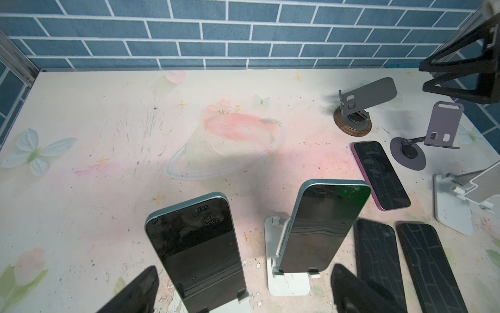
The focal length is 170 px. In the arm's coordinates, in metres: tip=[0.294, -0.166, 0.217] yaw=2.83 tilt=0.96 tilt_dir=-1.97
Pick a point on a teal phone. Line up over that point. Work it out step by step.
Teal phone: pixel (194, 251)
Spot straight below the gripper: (229, 272)
Offset right in the image: about -0.035 m
Offset up in the image: about 0.016 m
Image right, in the arm's axes = (cos(yaw), sin(yaw)) = (cos(2.83), sin(2.83)) = (-0.952, 0.307)
Image up, in the arm's axes = (-sin(yaw), cos(yaw)) = (-0.307, -0.952)
Move = offset right * image right + offset up * image up = -0.035 * (-0.952, 0.307) + 0.016 * (-0.307, -0.952) = (0.028, -0.026) m
Goal = tip + move = (0.294, -0.166) + (0.028, -0.026) = (0.322, -0.192) m
Length of the move = sqrt(0.028^2 + (-0.026)^2) = 0.038 m
Lined up already (within 0.02 m)? 0.038 >= 0.02, so no
